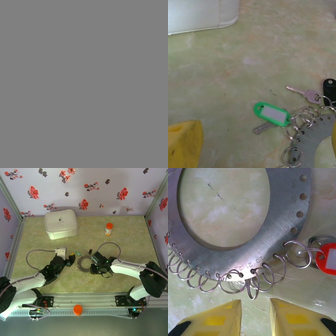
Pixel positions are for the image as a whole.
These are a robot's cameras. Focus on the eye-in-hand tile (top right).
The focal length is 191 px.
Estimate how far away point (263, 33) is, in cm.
35.1
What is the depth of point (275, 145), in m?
0.218
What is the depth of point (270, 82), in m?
0.278
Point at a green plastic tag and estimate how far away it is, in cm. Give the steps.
Location: (272, 115)
Edges: (253, 107), (289, 121)
Apparent size = sqrt((289 - 253)**2 + (121 - 107)**2) = 39 px
Real size ~ 4.9 cm
Depth = focal length * real size / apparent size = 191 * 4.9 / 39 = 24.0 cm
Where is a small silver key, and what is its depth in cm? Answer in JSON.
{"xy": [303, 92], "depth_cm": 27.6}
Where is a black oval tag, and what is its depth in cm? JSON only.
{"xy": [330, 87], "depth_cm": 28.8}
